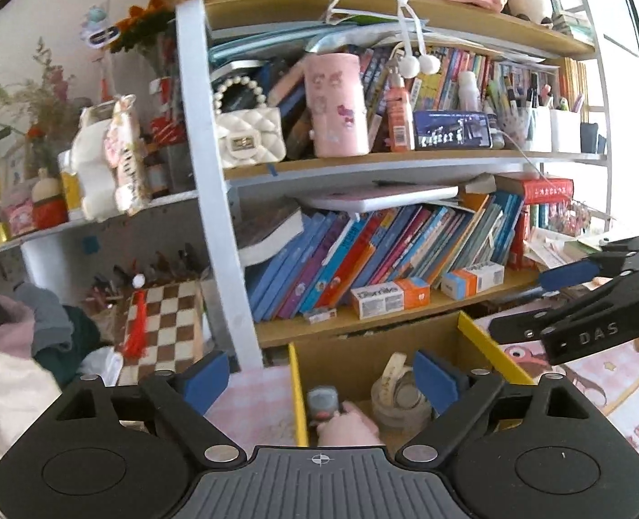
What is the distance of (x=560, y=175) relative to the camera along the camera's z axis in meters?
0.812

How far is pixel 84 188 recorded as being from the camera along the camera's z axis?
0.378 meters

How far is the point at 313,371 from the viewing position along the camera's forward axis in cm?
42.6

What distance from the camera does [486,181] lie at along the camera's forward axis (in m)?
0.732

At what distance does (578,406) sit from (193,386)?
11.7cm

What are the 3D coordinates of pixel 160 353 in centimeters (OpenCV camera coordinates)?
(-23.9, 13.8, 45.2)

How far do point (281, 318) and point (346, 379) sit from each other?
9.26 inches

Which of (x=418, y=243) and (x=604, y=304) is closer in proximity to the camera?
(x=604, y=304)

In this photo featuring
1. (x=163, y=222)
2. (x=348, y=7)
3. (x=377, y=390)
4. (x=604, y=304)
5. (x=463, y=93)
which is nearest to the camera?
(x=604, y=304)

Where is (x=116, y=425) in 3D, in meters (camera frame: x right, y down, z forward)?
(-0.047, 0.038, 0.061)

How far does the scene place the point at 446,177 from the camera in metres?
0.793

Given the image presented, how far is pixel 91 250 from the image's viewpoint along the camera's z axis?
718 millimetres

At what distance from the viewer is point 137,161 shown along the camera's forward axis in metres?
0.465

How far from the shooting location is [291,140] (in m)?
0.541

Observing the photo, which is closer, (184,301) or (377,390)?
(377,390)

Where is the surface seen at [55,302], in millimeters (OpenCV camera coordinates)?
(-453, 68, 447)

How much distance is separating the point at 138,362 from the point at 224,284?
0.605 ft

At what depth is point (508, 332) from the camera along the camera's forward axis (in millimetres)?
185

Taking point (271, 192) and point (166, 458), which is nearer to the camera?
point (166, 458)

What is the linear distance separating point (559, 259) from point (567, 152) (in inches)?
9.59

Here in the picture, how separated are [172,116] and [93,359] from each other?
1.309 ft

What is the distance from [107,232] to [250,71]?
1.751 ft

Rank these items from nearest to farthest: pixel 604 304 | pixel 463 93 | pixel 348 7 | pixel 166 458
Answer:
pixel 166 458, pixel 604 304, pixel 348 7, pixel 463 93
